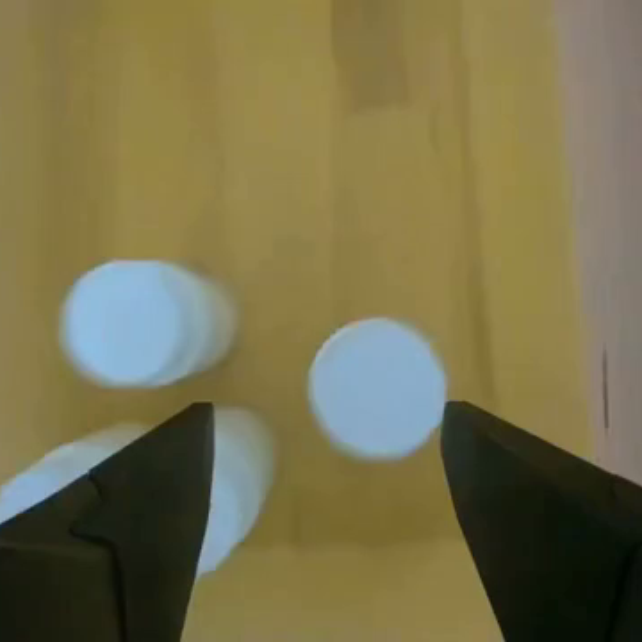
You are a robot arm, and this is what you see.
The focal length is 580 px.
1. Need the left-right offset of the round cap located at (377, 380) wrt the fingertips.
right 2 cm
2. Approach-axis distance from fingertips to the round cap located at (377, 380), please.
5 cm
